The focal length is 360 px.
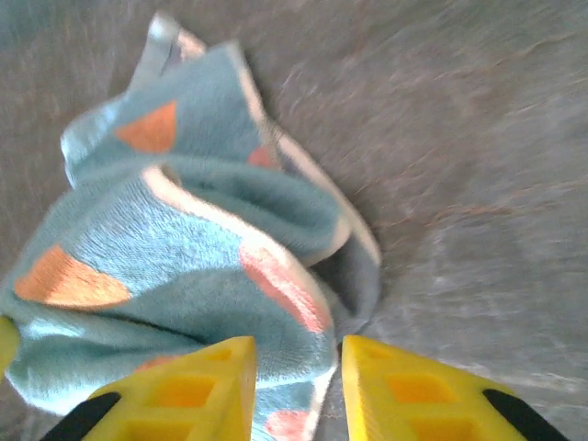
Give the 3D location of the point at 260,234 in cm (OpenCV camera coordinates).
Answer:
(-1.3, 0.6, 12.9)

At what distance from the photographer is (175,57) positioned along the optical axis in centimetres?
19.9

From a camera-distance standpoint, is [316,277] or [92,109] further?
[92,109]

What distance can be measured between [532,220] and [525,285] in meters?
0.025

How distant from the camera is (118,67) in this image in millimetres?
222

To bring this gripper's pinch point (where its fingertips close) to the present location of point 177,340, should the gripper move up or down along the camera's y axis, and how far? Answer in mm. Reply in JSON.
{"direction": "down", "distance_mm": 18}

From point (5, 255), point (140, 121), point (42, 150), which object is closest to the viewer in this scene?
point (140, 121)

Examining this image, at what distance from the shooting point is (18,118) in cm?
27.4

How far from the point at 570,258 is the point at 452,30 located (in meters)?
0.097

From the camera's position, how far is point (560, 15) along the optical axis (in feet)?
0.410

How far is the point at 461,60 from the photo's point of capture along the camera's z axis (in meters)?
0.139

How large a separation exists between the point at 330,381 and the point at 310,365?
0.047 metres

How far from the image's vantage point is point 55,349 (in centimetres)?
15.3

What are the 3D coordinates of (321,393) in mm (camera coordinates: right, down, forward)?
(11, 86, 175)

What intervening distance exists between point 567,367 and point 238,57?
191 mm

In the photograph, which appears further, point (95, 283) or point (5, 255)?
point (5, 255)

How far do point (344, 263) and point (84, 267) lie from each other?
4.17 inches

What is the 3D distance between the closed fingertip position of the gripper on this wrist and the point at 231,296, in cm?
5.7

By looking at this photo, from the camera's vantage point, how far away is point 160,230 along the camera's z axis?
12.7cm

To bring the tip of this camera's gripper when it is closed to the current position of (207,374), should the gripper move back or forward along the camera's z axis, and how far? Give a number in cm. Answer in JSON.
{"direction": "back", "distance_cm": 2.2}

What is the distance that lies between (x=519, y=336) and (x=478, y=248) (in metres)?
0.037

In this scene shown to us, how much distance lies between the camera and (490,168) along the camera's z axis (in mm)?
139

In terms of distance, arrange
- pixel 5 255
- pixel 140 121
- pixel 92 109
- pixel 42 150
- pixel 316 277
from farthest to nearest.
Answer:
pixel 5 255 → pixel 42 150 → pixel 92 109 → pixel 140 121 → pixel 316 277

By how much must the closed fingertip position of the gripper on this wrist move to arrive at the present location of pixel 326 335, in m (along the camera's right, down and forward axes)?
(0.011, 0.009, 0.042)

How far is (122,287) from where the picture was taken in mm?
143

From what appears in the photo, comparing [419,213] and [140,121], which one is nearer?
[419,213]

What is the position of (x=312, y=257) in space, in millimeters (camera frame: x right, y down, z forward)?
(6, 16, 145)
